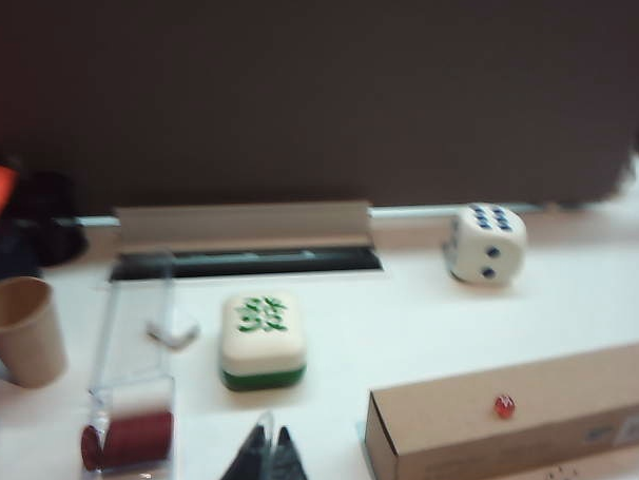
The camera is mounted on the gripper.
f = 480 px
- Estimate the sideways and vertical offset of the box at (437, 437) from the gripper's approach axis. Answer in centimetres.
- Right by 10.4cm / down by 23.3cm.
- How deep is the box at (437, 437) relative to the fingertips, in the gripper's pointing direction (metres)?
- 0.201m.
